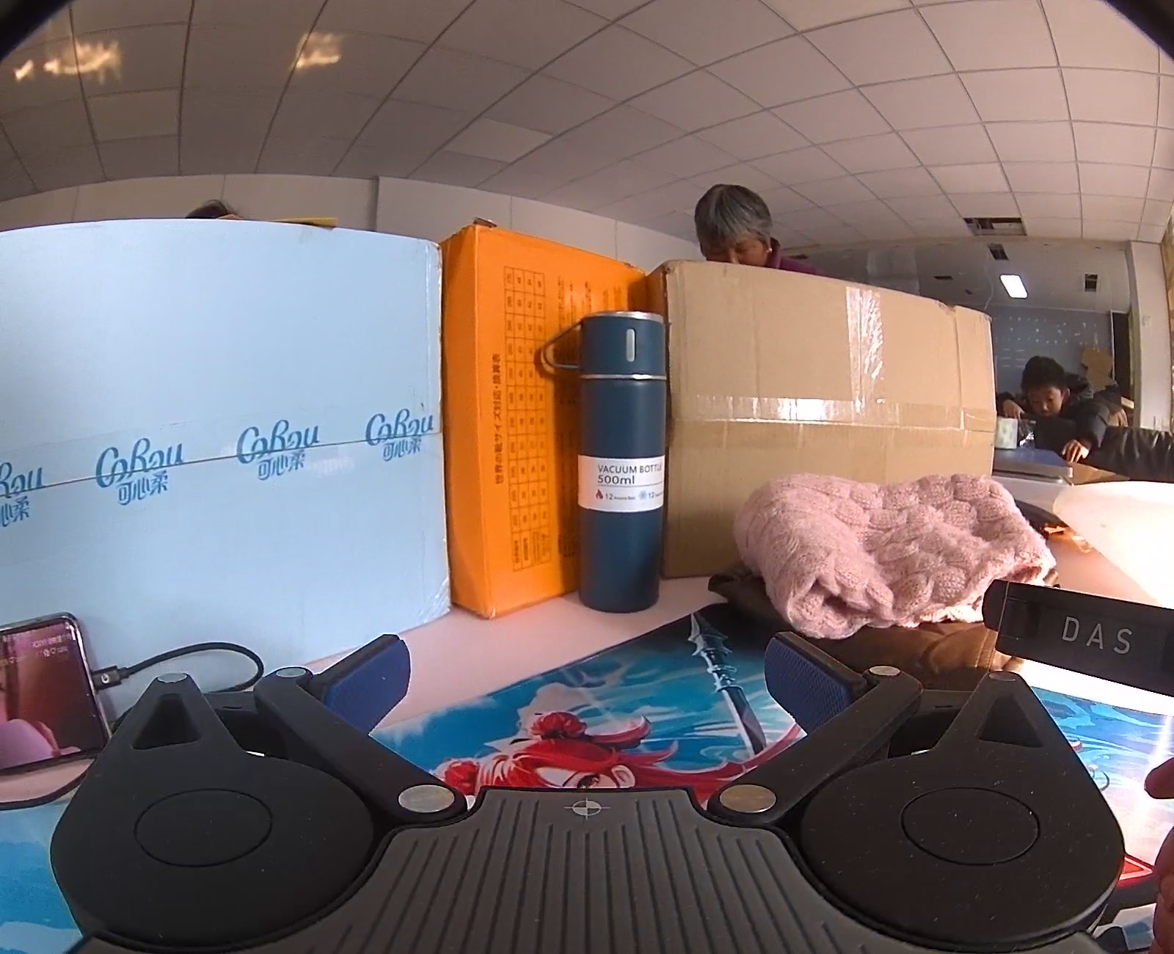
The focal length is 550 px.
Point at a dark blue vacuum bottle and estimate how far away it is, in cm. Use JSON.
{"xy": [622, 469], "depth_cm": 39.0}
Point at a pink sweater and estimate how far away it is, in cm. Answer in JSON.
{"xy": [887, 551], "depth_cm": 31.7}
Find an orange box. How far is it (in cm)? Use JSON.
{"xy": [513, 410], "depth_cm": 39.0}
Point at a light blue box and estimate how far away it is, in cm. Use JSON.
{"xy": [213, 439], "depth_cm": 24.9}
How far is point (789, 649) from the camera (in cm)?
12.1
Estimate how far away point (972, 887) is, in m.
0.037
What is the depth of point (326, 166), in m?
3.055
